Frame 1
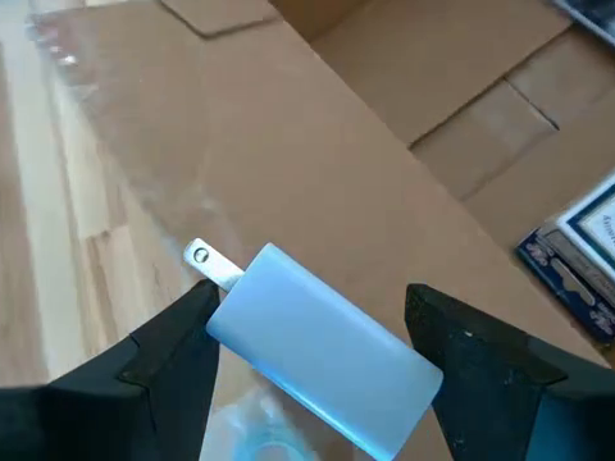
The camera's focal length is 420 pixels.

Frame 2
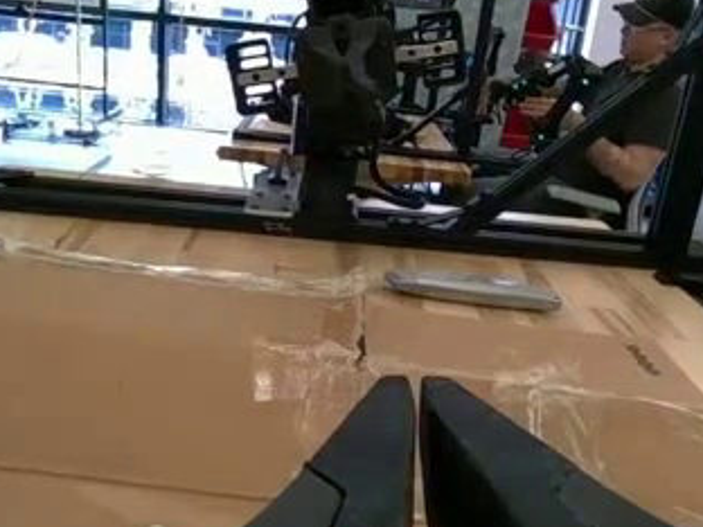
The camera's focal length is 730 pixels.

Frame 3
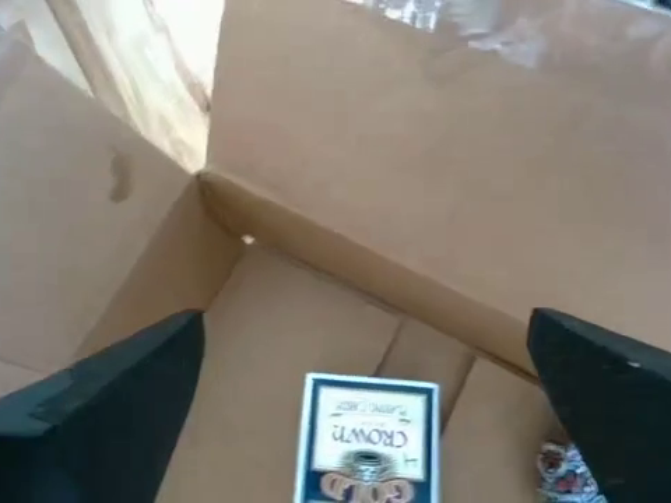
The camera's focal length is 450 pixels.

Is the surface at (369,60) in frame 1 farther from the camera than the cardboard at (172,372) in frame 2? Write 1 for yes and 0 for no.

0

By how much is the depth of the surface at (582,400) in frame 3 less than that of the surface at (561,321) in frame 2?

0.51 m

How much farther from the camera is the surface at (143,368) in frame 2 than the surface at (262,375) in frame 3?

0.17 m

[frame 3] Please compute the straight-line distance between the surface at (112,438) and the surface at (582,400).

0.09 m

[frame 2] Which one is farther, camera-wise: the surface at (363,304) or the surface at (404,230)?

the surface at (404,230)

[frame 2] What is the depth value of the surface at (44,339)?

0.46 m

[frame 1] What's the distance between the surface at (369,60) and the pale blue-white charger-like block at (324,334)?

0.25 m

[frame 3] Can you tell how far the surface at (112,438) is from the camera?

0.07 m

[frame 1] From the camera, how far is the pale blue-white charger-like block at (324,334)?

0.09 m

